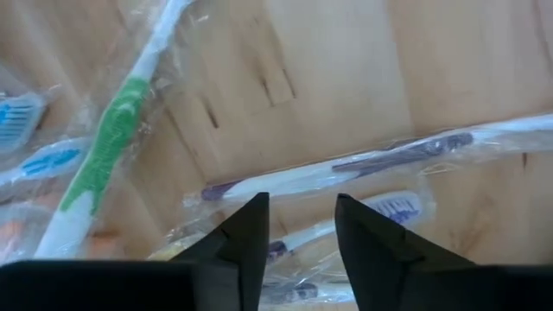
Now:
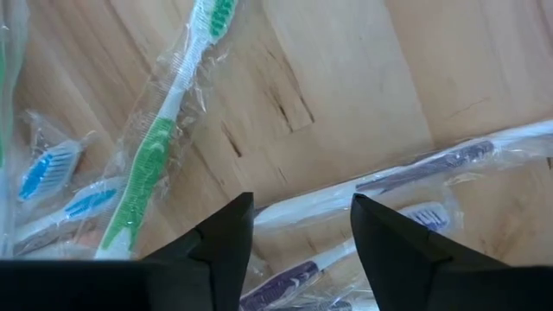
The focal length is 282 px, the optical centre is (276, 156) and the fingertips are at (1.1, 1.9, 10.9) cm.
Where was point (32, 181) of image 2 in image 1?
out of view
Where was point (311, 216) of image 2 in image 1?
[284, 194]
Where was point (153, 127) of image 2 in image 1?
[124, 86]
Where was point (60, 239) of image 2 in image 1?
[15, 199]
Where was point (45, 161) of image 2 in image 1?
[1, 112]
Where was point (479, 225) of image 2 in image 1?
[450, 217]
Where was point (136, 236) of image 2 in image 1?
[99, 200]
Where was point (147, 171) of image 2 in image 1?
[114, 133]
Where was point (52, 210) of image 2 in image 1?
[7, 166]
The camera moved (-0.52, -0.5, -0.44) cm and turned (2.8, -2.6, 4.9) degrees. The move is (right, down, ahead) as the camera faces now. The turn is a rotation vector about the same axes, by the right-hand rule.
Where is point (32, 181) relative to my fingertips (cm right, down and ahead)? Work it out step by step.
Match in image 1: out of view, so can't triangulate
Estimated depth ≈ 12.2 cm
Right of the camera = (x - centre x) * depth / focal length = (32 - 276) * 12.2 / 282 = -10.6 cm
Down from the camera = (y - centre y) * depth / focal length = (181 - 156) * 12.2 / 282 = 1.1 cm
Offset = (right, down, depth) - fingertips = (-10.6, 1.1, 12.2) - (1.1, 1.9, 10.9) = (-11.7, -0.8, 1.3) cm
Between the fingers? no
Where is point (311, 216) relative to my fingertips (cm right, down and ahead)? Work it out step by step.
Match in image 1: (284, 194)
Lens distortion: small
With the camera's turn undone = (284, 194) rotated by (-2.8, 2.6, -4.9) degrees = (301, 207)
Disparity in x = 301 - 311 = -10 px
Pixels from centre = 301 - 276 = 25 px
Depth = (focal length * move right - pixels from centre * move ahead) / disparity = (282 * (-0.52) - 25 * (-0.44)) / (-10) = (-146.64 - (-11)) / (-10) = -135.64 / (-10) = 13.6 cm
Right of the camera = (x - centre x) * depth / focal length = (311 - 276) * 13.6 / 282 = 1.7 cm
Down from the camera = (y - centre y) * depth / focal length = (216 - 156) * 13.6 / 282 = 2.9 cm
Offset = (right, down, depth) - fingertips = (1.7, 2.9, 13.6) - (1.1, 1.9, 10.9) = (0.6, 1.0, 2.7) cm
Between the fingers? no
